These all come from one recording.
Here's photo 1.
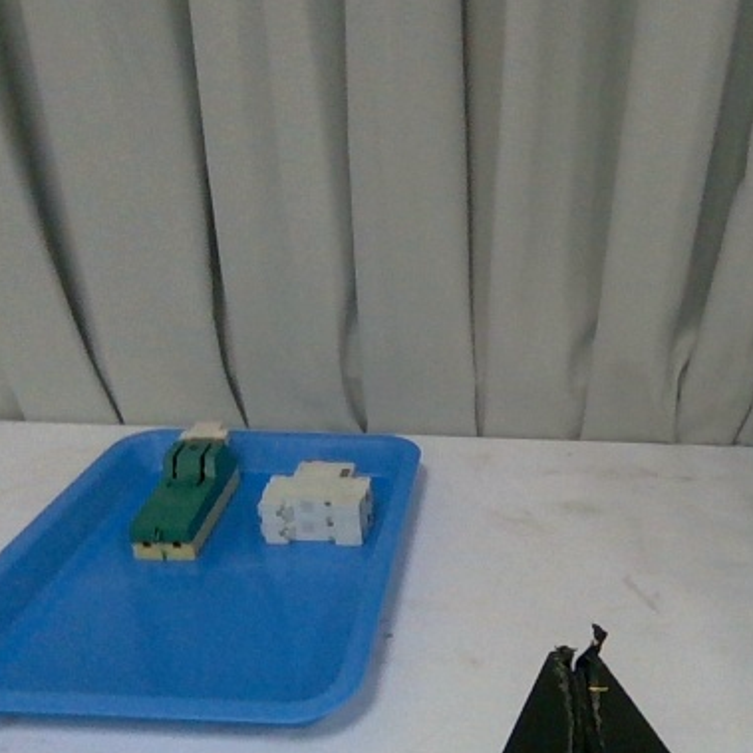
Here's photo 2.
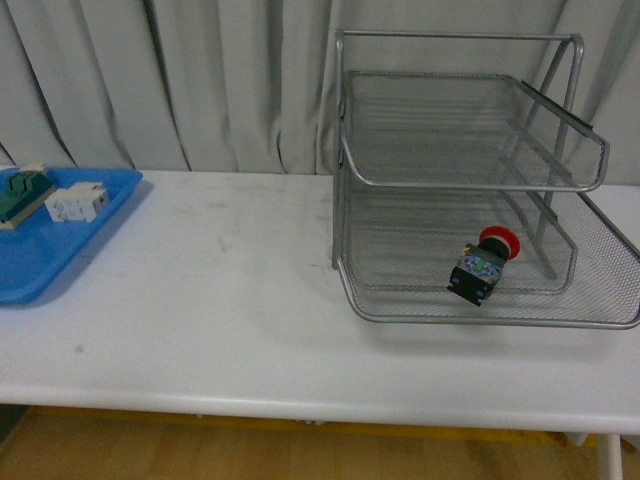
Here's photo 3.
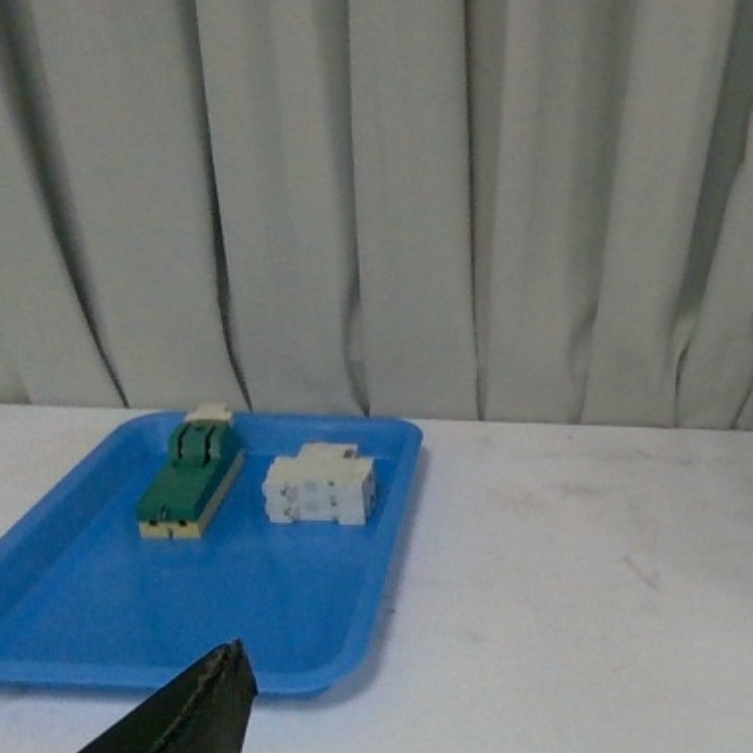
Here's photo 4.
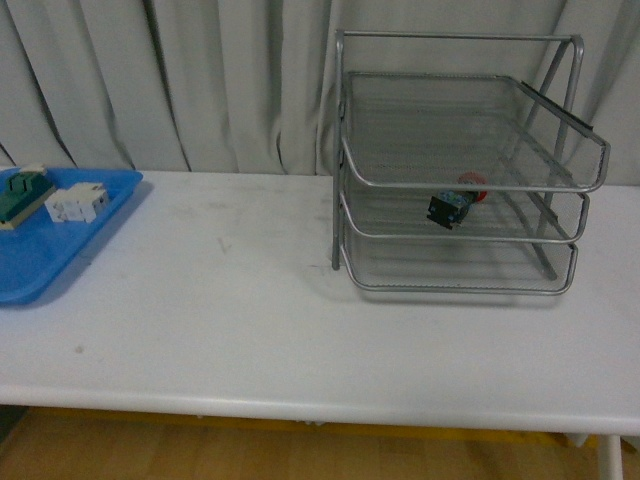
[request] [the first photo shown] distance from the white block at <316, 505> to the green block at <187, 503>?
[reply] About 3.9 inches.
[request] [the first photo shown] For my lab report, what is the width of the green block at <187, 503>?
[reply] 2.1 inches or so.
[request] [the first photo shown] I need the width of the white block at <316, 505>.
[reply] About 3.2 inches, judging by the image.
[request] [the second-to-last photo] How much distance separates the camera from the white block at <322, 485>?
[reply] Maybe 23.2 inches.
